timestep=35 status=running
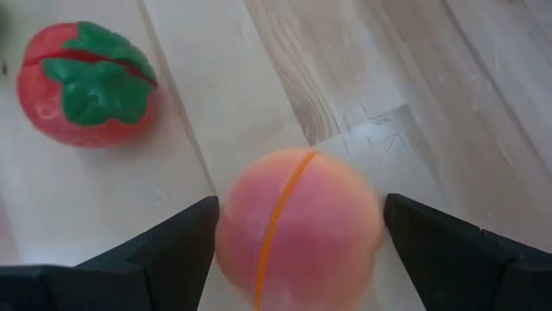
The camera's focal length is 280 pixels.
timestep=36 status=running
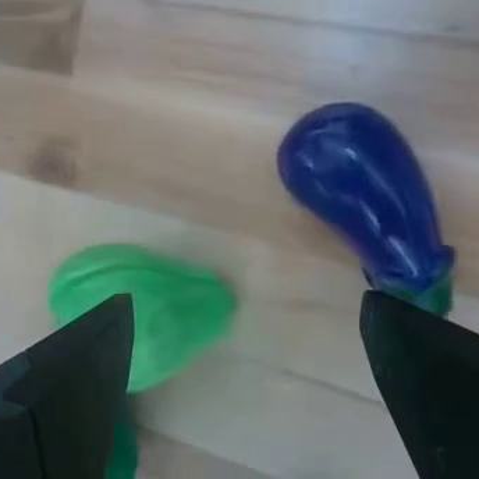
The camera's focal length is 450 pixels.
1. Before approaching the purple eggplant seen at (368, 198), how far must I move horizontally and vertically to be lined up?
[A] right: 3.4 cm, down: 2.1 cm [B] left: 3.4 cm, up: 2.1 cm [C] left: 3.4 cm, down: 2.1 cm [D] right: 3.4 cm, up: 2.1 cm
D
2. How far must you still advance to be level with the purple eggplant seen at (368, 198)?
2.4 cm
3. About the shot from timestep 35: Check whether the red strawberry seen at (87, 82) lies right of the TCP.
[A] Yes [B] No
B
